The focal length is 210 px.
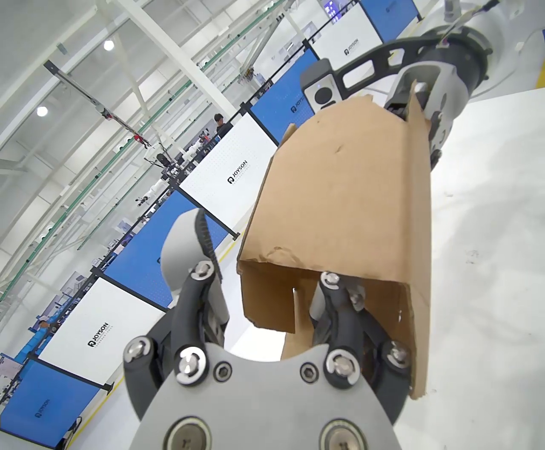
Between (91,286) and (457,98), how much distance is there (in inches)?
130.73

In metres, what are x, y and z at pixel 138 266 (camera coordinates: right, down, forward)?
(-1.612, 0.455, 2.533)

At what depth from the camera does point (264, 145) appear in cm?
290.4

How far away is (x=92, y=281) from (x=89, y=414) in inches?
78.56

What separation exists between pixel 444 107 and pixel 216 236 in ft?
9.06

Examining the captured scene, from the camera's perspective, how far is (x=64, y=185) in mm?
4011

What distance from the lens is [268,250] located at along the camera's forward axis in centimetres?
10.7

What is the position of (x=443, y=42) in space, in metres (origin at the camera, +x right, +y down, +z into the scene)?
(0.143, -0.151, 0.144)

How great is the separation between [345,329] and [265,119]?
3.25 meters

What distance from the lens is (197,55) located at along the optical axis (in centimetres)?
422.0

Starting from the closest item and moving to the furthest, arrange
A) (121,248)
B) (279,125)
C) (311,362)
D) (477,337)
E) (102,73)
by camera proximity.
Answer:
(311,362), (477,337), (121,248), (279,125), (102,73)

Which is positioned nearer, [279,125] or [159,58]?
[279,125]

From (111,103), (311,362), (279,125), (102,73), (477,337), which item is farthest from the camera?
(111,103)

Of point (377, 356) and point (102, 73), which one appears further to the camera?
point (102, 73)

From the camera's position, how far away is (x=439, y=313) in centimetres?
26.1

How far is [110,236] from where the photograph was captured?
4.24 metres

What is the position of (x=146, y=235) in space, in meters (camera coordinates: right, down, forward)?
(-1.485, 0.055, 2.503)

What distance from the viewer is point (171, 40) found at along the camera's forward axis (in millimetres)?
2371

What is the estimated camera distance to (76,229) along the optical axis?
163.87 inches

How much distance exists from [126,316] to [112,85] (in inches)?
163.99

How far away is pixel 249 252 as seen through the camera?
4.33 inches

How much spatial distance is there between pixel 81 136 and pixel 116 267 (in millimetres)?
3306

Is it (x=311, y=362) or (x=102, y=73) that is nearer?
(x=311, y=362)
